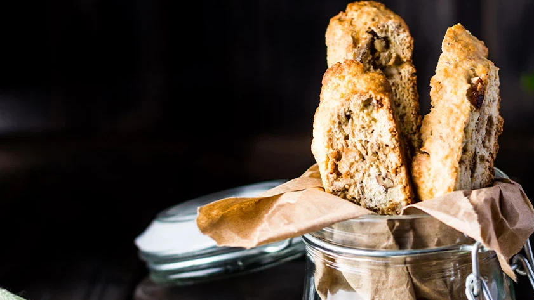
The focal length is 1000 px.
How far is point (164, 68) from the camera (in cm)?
96.1
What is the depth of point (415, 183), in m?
0.430
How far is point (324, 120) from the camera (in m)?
0.428
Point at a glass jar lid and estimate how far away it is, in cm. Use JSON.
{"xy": [202, 251], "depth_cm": 52.8}
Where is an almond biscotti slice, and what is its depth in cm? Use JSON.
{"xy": [459, 120], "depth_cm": 41.6}
